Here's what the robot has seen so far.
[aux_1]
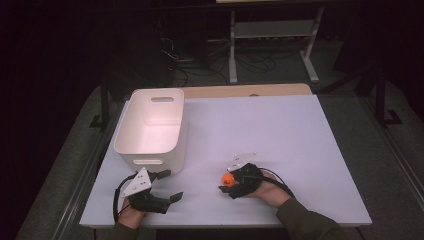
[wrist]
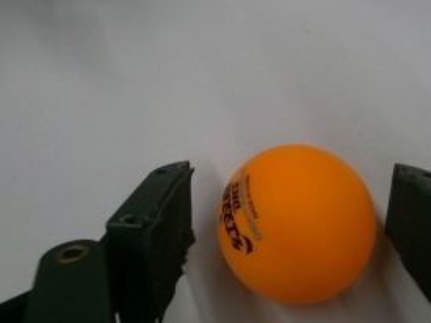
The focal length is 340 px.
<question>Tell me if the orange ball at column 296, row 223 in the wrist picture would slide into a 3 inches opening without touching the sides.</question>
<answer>yes</answer>
